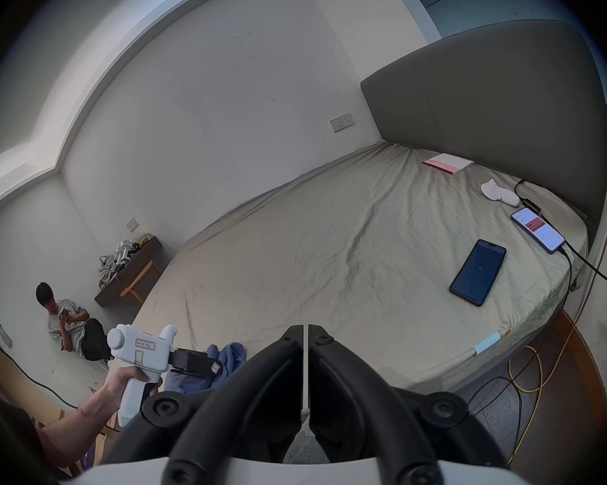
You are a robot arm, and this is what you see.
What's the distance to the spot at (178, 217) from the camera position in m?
about 1.6 metres
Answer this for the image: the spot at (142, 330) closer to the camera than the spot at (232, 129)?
yes
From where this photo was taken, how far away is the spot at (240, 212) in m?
about 1.4 metres
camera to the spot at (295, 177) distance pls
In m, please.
about 1.5 metres
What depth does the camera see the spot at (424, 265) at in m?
about 0.4 metres
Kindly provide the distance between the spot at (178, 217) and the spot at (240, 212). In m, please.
about 0.7 metres
